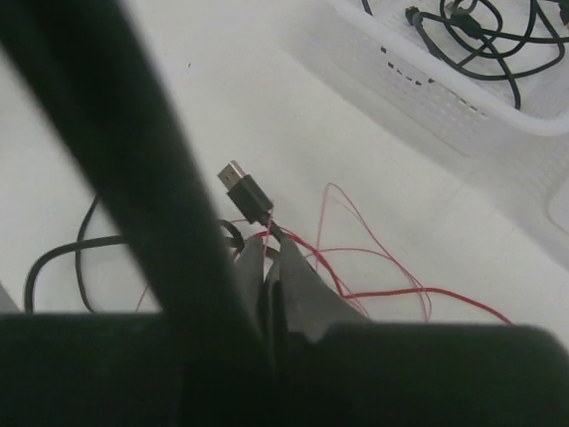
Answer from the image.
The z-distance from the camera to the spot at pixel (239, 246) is 33.9cm.
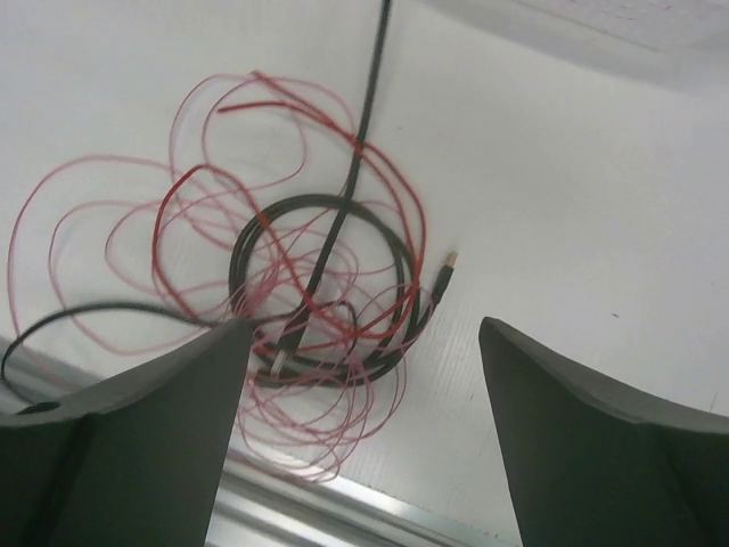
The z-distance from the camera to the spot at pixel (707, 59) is 33.6cm.
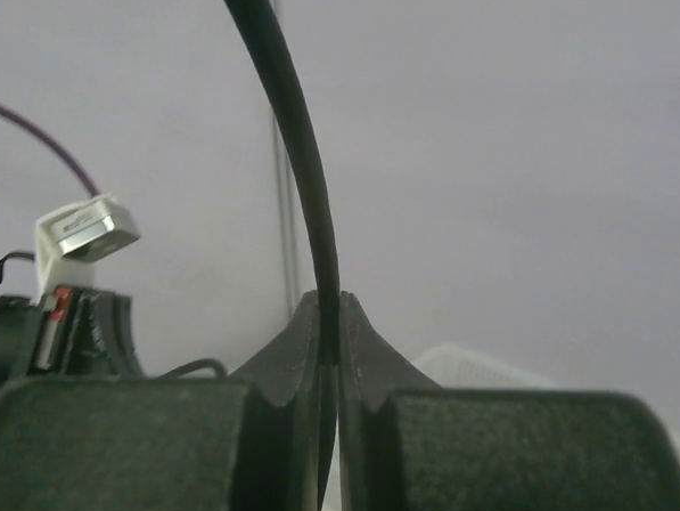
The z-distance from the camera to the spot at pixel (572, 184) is 60.6cm.
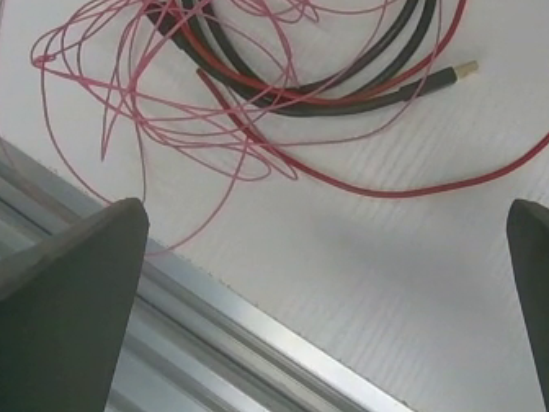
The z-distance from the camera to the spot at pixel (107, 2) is 35.1cm.
